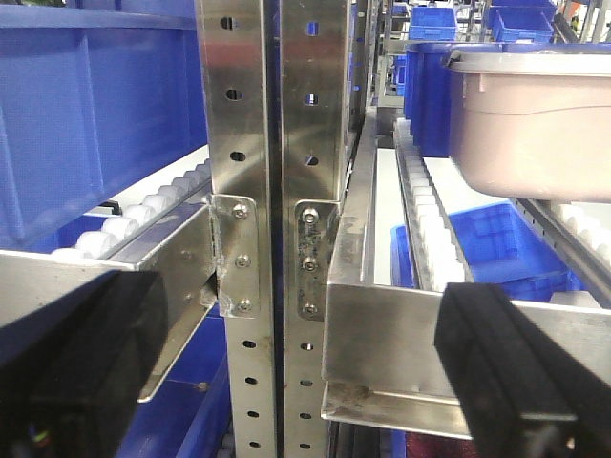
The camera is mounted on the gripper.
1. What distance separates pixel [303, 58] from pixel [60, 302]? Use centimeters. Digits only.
27.5
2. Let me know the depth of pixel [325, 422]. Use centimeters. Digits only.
52.4
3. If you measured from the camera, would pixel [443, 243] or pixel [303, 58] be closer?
pixel [303, 58]
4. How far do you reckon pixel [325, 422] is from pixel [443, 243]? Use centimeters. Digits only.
25.6
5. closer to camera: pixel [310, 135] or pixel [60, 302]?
pixel [60, 302]
